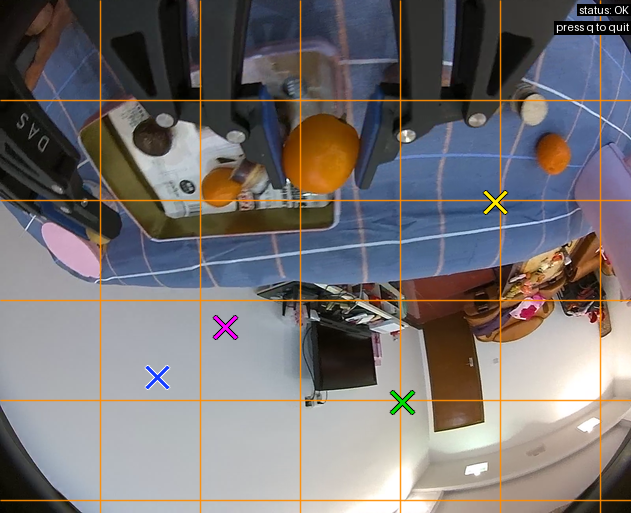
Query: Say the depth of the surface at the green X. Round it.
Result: roughly 94 inches
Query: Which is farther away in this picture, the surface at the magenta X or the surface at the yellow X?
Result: the surface at the magenta X
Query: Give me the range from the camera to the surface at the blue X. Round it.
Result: roughly 27 inches
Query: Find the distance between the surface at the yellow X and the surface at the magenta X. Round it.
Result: roughly 47 inches
